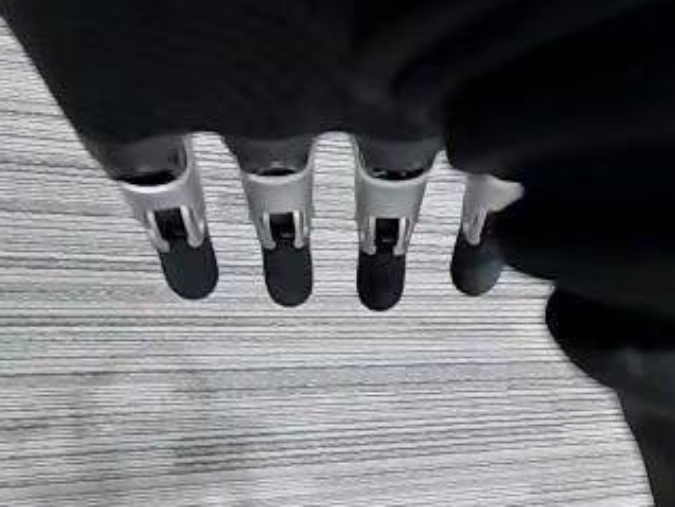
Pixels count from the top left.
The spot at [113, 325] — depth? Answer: 573 mm
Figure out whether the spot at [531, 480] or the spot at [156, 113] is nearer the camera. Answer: the spot at [156, 113]
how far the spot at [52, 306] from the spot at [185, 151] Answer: 465 mm
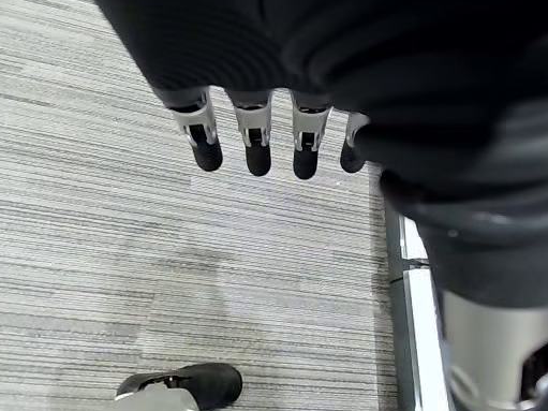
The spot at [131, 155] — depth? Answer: 659 mm
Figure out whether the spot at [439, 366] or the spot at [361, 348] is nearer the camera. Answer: the spot at [439, 366]
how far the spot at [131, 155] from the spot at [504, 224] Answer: 688 mm
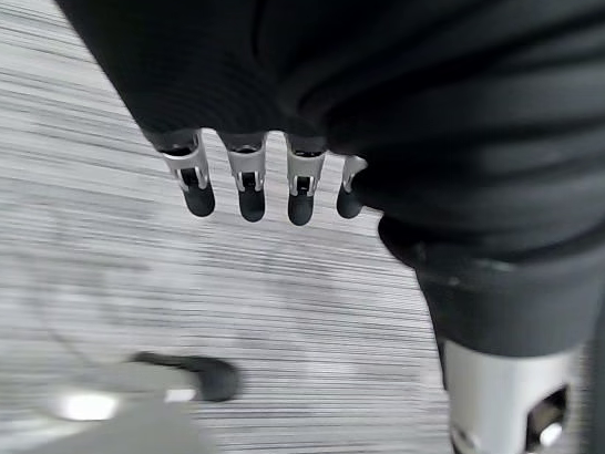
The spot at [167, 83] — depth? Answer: 77 mm
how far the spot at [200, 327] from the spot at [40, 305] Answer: 219 mm
